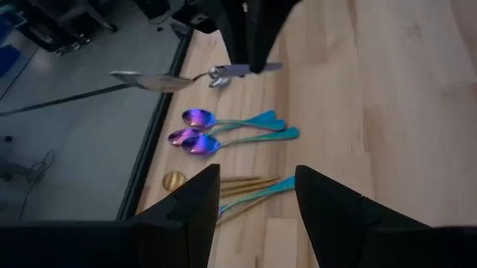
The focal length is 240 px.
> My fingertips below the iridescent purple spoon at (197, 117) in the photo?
Yes.
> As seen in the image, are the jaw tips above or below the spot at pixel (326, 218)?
Above.
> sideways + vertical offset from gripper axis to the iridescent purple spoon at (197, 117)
Left: 92 millimetres, then down: 69 millimetres.
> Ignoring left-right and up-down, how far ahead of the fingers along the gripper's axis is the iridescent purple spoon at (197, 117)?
349 millimetres.
